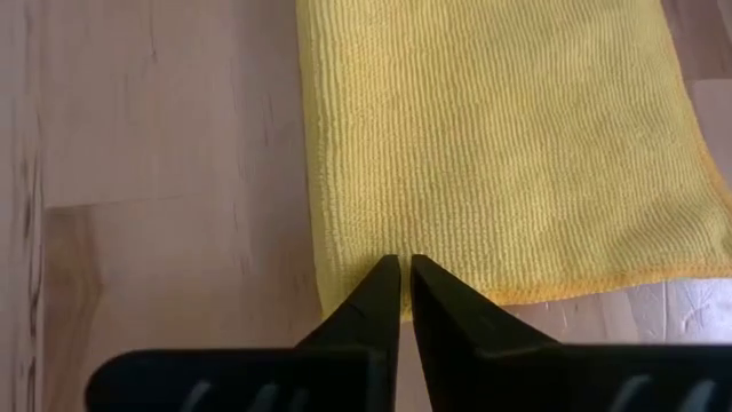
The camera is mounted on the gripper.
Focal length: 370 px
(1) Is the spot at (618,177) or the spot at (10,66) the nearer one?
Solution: The spot at (10,66).
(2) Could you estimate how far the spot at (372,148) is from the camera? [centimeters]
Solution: About 11.1 centimetres.
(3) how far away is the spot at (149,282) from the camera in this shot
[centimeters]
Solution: About 9.9 centimetres.
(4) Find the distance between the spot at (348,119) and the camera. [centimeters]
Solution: About 11.0 centimetres.
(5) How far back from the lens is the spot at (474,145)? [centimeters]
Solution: About 11.8 centimetres.
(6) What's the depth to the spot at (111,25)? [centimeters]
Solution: About 10.9 centimetres.
